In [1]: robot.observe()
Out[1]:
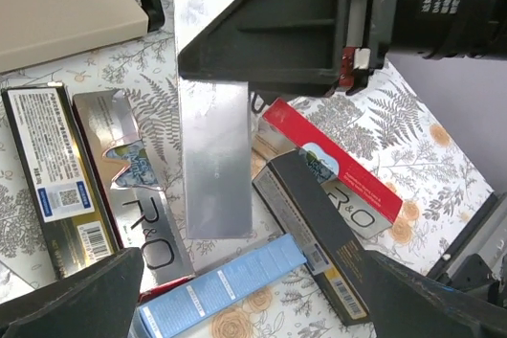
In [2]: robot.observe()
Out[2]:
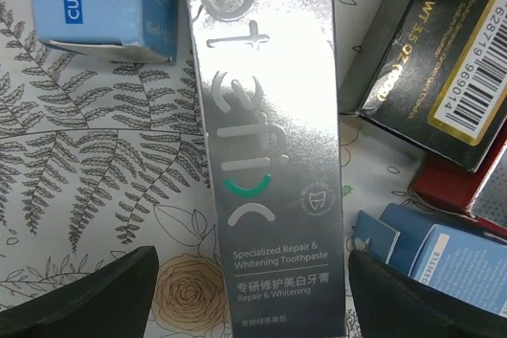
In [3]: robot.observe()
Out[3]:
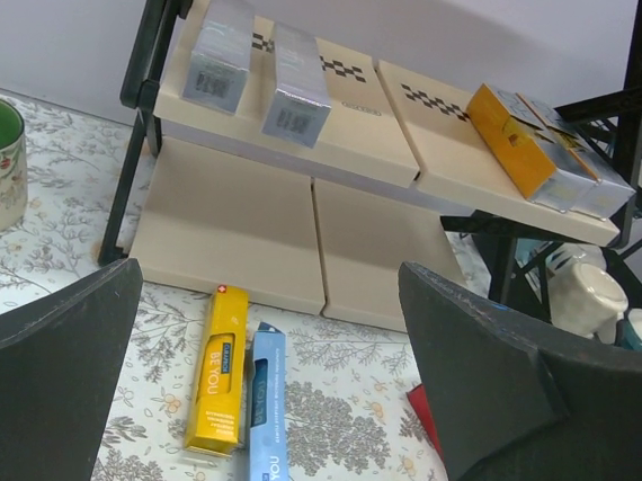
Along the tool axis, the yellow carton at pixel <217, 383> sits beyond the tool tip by 6.0 cm.
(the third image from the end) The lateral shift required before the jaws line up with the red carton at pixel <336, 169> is 8.8 cm to the right.
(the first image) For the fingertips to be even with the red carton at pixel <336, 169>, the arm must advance 21.5 cm.
